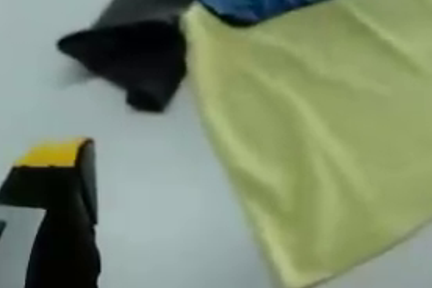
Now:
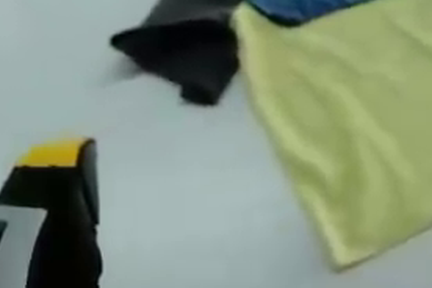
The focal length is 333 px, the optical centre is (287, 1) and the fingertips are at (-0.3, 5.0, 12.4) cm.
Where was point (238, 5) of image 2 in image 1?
[190, 5]
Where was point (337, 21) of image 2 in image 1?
[294, 21]
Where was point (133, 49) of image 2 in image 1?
[81, 52]
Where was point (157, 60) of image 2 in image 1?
[104, 63]
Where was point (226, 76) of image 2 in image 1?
[174, 81]
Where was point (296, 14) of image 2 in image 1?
[250, 15]
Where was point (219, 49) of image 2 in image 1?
[169, 52]
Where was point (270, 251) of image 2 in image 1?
[217, 273]
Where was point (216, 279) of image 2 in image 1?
out of view
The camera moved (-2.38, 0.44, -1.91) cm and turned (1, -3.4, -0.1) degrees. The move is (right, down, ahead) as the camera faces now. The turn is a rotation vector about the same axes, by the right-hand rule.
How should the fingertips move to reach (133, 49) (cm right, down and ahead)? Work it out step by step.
In image 1: (81, 52)
Lens distortion: too large to triangulate
Estimated depth ≈ 28.4 cm
Right of the camera ≈ -14.3 cm
Down from the camera ≈ 4.4 cm
From the fingertips = (right, down, depth) − fingertips = (-14.3, 4.4, 28.4) − (-0.3, 5.0, 12.4) = (-14.0, -0.6, 16.0) cm
Is that point where the fingertips would close? no
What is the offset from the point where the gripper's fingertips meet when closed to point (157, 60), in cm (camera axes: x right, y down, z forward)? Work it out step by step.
In image 1: (104, 63)
Lens distortion: too large to triangulate
Estimated depth ≈ 29.1 cm
Right of the camera ≈ -12.2 cm
Down from the camera ≈ 5.5 cm
From the fingertips = (right, down, depth) − fingertips = (-12.2, 5.5, 29.1) − (-0.3, 5.0, 12.4) = (-11.9, 0.5, 16.7) cm
Is that point where the fingertips would close? no
